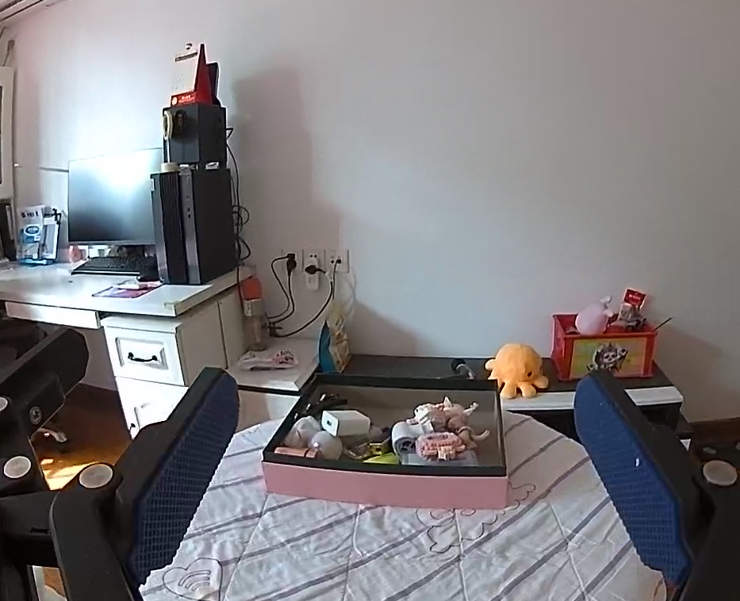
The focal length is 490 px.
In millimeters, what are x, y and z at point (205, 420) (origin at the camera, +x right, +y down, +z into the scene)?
(-36, 27, 102)

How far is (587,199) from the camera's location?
152.5cm

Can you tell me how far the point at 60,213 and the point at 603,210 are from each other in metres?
2.32

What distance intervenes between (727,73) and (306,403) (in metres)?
1.80

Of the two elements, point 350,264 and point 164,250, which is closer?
point 164,250

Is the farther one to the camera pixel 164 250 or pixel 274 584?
pixel 164 250

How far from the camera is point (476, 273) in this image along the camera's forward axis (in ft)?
5.44

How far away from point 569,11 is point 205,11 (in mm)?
1389

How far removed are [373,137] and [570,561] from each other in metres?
1.48

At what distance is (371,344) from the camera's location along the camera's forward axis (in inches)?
70.55

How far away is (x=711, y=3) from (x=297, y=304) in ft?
6.45

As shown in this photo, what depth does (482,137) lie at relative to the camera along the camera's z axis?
5.077ft

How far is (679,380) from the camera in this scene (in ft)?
5.27

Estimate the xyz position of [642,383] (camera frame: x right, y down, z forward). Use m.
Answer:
(0.862, 0.287, 1.382)

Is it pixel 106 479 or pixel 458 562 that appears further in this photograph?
pixel 458 562

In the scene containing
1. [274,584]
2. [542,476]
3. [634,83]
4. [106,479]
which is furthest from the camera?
[634,83]

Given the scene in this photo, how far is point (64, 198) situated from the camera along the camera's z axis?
76.97 inches

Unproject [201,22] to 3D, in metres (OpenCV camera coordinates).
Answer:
(-0.695, -1.078, 1.633)

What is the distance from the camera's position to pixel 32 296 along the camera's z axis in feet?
4.74

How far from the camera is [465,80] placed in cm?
151.2

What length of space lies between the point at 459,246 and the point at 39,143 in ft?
6.75

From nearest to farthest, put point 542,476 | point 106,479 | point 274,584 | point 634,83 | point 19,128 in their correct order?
point 106,479 → point 274,584 → point 542,476 → point 634,83 → point 19,128

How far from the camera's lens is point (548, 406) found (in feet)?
4.40
